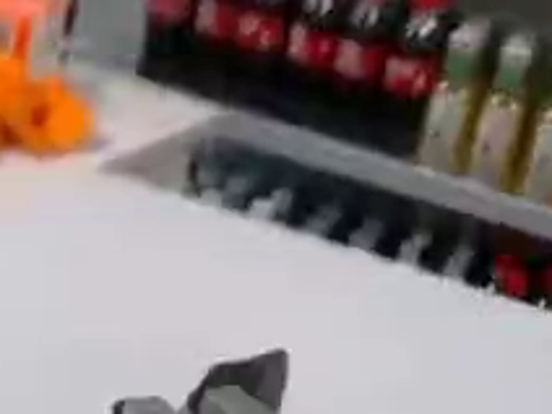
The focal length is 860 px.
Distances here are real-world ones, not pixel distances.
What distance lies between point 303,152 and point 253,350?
72.5 centimetres

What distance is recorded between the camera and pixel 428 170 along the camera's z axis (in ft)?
3.853

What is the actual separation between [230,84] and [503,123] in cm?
39.6

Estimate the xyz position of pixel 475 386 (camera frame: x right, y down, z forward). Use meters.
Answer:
(0.121, 0.109, 0.514)

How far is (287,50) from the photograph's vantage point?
1.205 metres

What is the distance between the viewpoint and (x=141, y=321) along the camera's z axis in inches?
20.23

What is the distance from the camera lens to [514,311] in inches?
24.59

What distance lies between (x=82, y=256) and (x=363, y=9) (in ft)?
2.317

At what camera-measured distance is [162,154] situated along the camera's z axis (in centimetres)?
87.6

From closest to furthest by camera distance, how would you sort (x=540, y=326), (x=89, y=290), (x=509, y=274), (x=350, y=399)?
(x=350, y=399), (x=89, y=290), (x=540, y=326), (x=509, y=274)

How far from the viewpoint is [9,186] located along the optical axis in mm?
667

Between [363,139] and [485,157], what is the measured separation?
0.571 feet

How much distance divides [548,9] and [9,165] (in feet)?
3.185

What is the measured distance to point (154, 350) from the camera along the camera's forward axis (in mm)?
489

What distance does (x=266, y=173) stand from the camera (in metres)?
1.451

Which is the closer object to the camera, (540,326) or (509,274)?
(540,326)

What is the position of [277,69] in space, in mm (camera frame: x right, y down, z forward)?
(6, -196, 1226)

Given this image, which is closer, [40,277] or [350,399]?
[350,399]

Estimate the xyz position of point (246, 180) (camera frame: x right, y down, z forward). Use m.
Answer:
(-0.041, -0.043, 1.390)

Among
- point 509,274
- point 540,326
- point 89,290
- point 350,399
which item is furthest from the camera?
point 509,274

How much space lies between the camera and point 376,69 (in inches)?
46.13

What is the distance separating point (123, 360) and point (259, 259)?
6.76 inches
